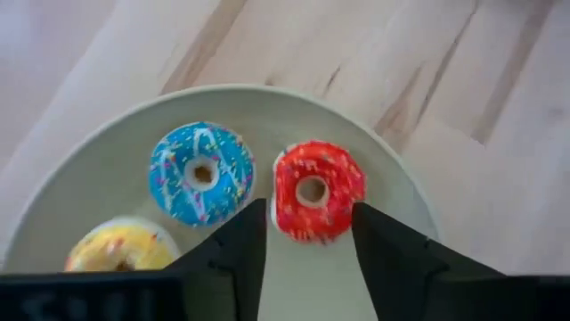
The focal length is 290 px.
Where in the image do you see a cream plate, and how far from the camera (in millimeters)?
(294, 111), 150 millimeters

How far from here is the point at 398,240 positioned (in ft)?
0.25

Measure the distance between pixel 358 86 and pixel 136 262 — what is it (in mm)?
151

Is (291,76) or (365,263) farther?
(291,76)

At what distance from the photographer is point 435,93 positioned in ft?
0.59

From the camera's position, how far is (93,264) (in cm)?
13.1

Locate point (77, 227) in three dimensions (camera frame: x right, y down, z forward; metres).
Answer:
(-0.101, 0.031, 0.137)

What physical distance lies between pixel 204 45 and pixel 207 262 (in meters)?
0.14

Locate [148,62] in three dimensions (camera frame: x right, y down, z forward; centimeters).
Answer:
(-7.7, -5.6, 15.9)

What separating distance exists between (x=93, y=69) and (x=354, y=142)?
146mm

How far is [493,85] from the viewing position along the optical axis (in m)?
0.18

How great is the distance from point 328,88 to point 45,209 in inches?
6.04

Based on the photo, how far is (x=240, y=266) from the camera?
0.201 feet

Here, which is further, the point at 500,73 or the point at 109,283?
the point at 500,73

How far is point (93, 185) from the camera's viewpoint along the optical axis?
138 millimetres

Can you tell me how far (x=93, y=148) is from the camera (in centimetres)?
13.2

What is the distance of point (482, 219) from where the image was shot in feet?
0.58

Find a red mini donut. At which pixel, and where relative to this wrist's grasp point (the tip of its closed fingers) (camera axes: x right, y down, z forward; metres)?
[317,189], offset (0.005, -0.006, 0.037)

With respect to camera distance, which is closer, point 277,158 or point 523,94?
point 277,158
